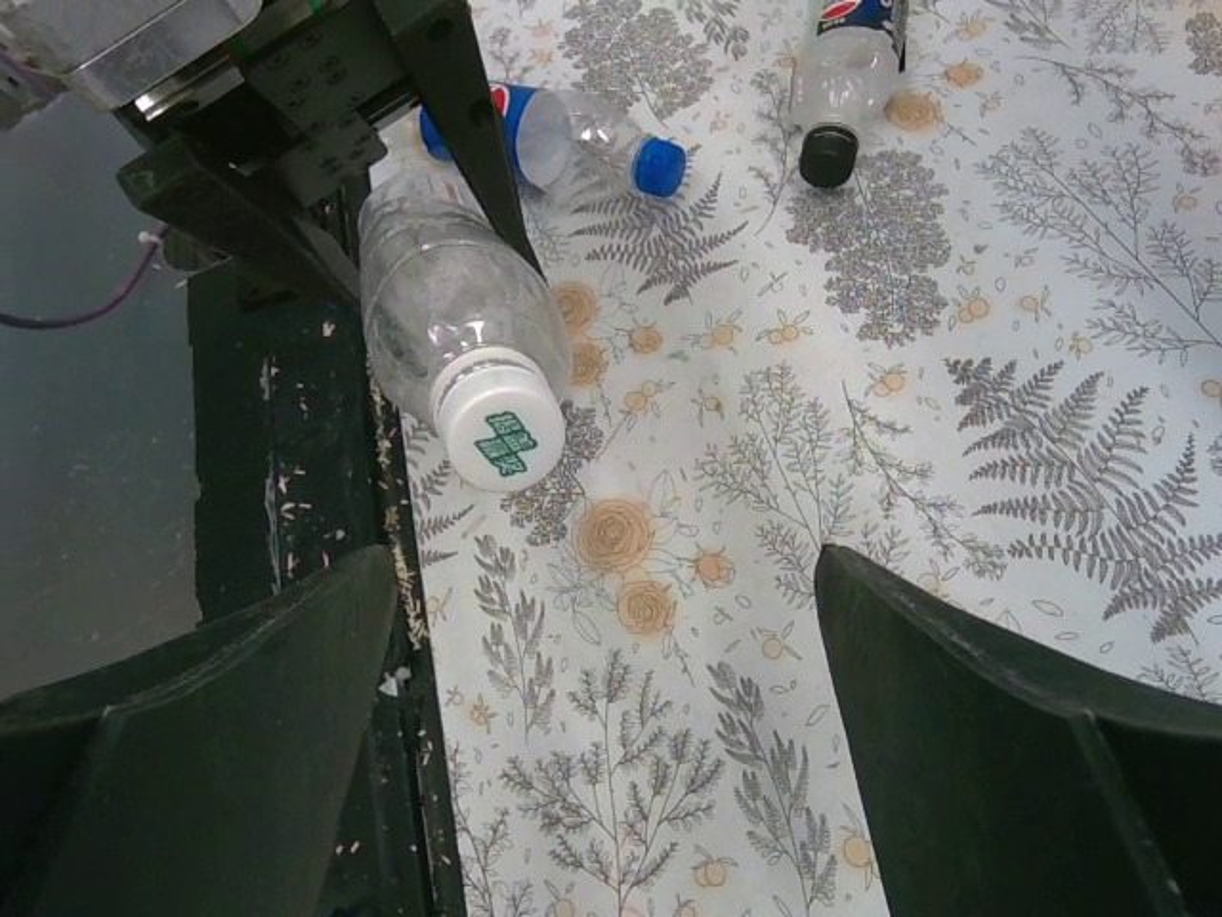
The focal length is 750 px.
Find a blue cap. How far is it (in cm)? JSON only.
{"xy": [659, 167], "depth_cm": 42.1}
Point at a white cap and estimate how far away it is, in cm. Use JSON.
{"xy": [499, 419], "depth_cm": 17.6}
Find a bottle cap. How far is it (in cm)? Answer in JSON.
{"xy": [829, 148], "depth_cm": 40.3}
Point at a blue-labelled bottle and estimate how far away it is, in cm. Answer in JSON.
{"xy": [575, 144], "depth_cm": 46.2}
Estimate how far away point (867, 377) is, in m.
0.39
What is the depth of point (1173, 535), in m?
0.32
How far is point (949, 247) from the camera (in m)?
0.40
